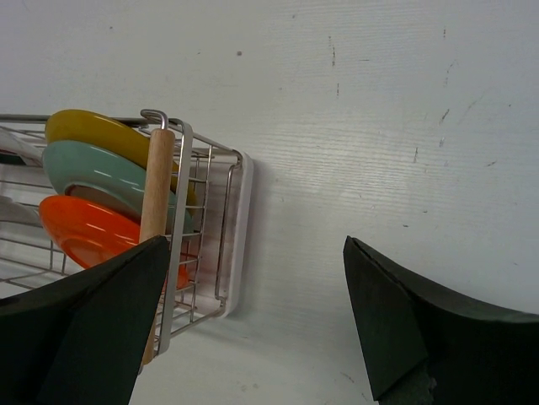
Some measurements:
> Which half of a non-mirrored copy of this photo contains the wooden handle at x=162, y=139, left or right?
left
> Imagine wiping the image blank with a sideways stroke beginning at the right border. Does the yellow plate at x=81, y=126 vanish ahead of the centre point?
no
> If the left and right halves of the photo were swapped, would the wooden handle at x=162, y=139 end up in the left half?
no
